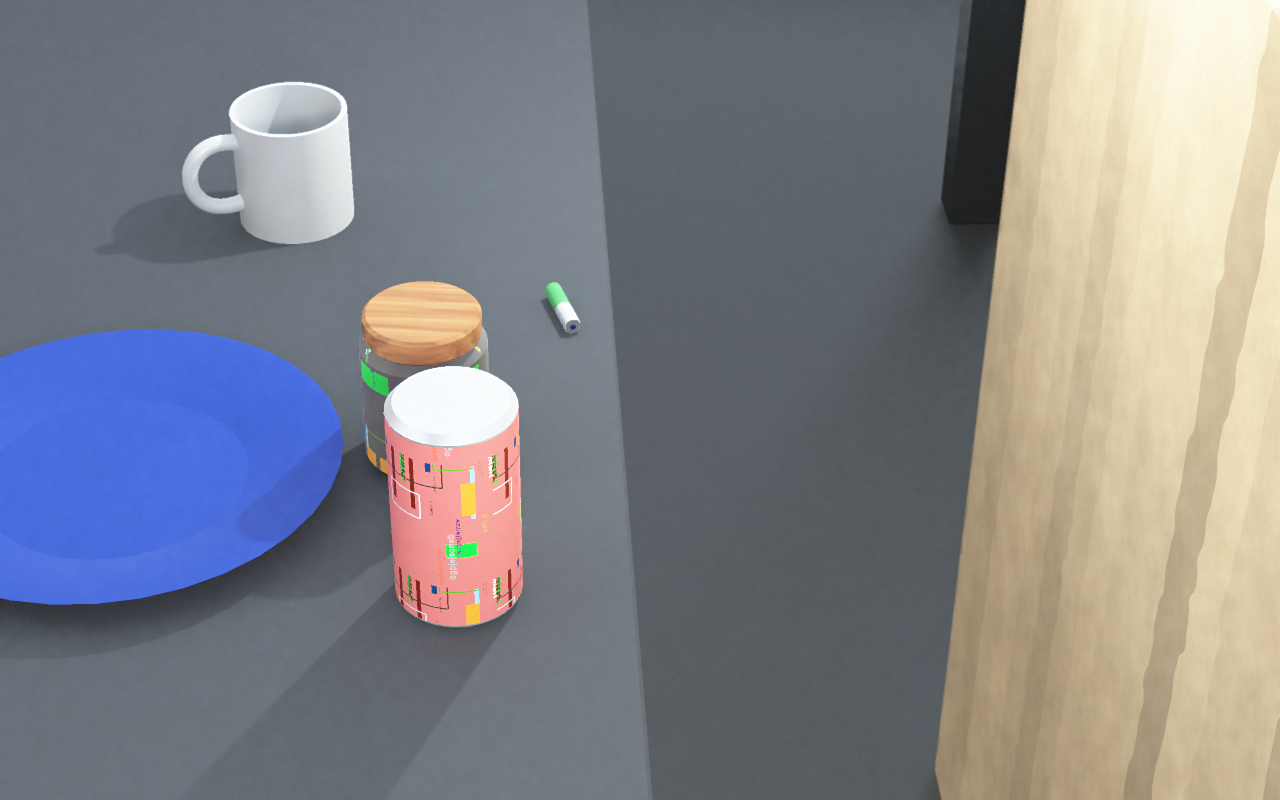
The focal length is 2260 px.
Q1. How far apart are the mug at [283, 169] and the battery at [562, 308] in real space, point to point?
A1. approx. 0.20 meters

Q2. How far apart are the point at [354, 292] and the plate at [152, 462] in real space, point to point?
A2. approx. 0.21 meters

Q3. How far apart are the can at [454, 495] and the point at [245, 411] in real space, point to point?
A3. approx. 0.24 meters

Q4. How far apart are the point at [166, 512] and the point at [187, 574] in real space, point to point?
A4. approx. 0.07 meters

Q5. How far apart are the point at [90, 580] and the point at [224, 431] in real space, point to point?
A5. approx. 0.15 meters

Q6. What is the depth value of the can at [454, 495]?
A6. approx. 1.10 meters

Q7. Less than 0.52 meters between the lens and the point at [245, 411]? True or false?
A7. false

